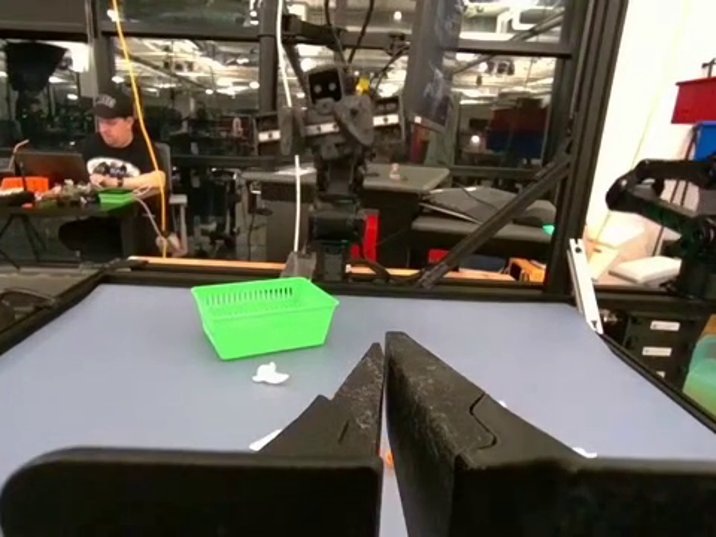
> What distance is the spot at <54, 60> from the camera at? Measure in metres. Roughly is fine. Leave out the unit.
3.0
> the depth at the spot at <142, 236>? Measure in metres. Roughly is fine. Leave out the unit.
2.1
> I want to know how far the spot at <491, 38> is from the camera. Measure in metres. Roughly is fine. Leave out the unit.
3.6
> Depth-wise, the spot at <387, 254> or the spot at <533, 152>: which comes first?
spot at <387, 254>
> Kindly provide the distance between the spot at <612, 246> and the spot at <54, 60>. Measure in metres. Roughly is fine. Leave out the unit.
3.7
